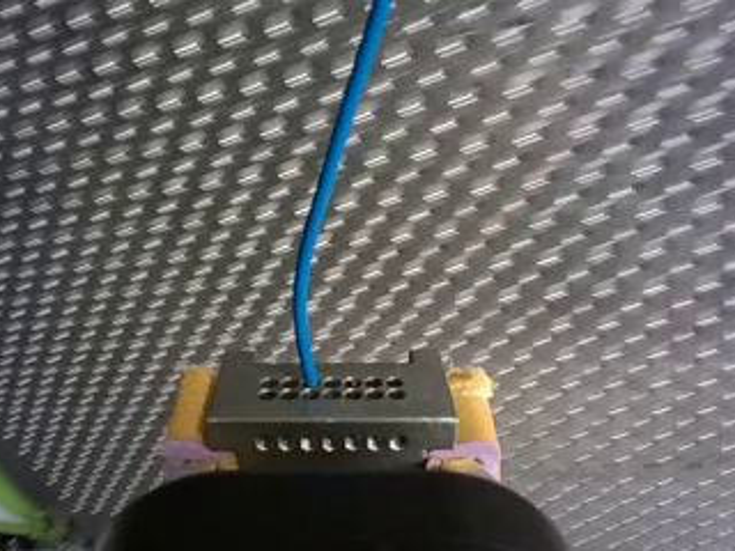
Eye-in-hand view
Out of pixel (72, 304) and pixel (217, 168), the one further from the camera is pixel (72, 304).
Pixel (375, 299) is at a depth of 33.8 cm.
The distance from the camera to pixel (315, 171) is 29.6 cm.
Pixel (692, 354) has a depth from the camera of 32.2 cm.
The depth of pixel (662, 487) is 38.8 cm.
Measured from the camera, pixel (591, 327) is 32.3 cm away.
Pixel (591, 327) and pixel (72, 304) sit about 28.0 cm from each other.
